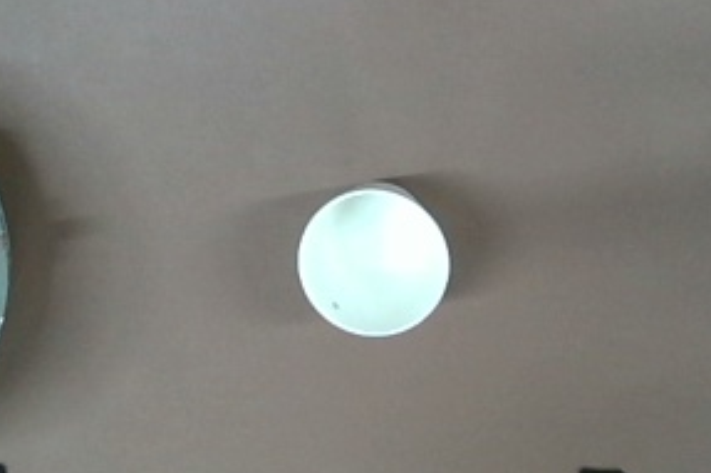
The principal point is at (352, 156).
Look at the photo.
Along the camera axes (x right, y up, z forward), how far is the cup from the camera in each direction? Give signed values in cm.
(1.2, -5.1, 52.2)
